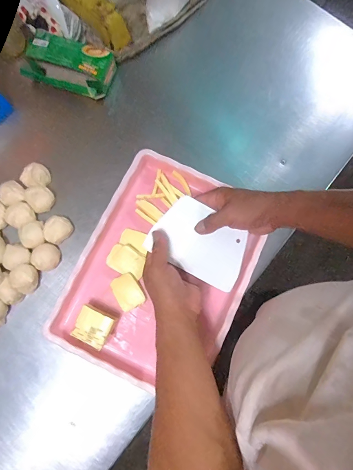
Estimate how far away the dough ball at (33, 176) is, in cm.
56.3
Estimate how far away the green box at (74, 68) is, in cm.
58.1
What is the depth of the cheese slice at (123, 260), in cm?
53.2
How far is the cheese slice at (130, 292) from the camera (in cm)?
52.4
